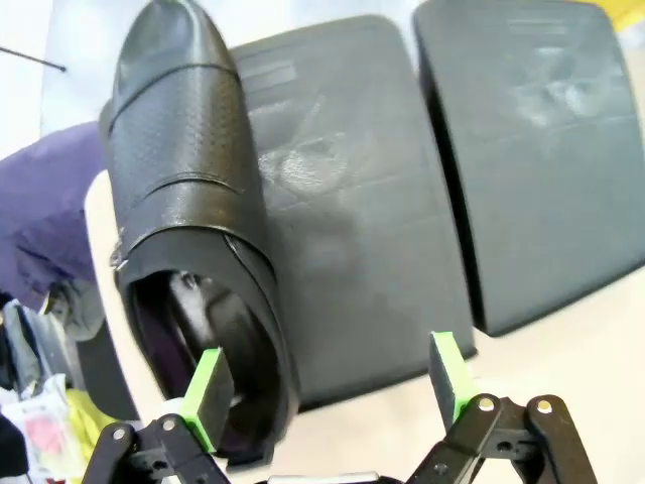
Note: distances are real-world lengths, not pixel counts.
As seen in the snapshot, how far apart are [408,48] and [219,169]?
0.513 feet

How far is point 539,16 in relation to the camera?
21.1 centimetres

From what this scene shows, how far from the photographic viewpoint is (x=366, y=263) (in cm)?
23.3

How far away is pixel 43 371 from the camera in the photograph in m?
1.061

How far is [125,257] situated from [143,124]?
75mm

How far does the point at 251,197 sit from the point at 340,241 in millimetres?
83

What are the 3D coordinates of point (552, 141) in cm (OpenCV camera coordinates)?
(17.0, -7.9, 22.9)

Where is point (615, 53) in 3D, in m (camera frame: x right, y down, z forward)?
(0.261, -0.174, 0.219)

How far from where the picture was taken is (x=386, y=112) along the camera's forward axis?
21.8 centimetres

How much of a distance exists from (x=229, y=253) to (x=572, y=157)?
0.844 ft

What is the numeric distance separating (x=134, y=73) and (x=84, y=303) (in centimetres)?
83.1

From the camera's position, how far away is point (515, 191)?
0.233m

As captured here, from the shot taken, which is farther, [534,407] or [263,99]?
[263,99]

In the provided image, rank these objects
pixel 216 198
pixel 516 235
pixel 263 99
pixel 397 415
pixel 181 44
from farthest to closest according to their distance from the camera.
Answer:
pixel 397 415
pixel 516 235
pixel 263 99
pixel 181 44
pixel 216 198

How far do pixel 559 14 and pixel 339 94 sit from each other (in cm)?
20.7

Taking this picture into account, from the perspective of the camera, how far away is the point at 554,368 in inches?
12.11

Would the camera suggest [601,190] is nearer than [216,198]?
No

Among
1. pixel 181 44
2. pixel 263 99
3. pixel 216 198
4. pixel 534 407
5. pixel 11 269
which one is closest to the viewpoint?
pixel 534 407

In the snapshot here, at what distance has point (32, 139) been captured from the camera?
131.8cm

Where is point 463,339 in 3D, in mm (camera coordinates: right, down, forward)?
(100, 66, 247)

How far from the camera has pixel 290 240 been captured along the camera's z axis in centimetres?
22.7

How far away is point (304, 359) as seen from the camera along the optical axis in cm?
24.1

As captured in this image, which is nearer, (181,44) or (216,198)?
(216,198)
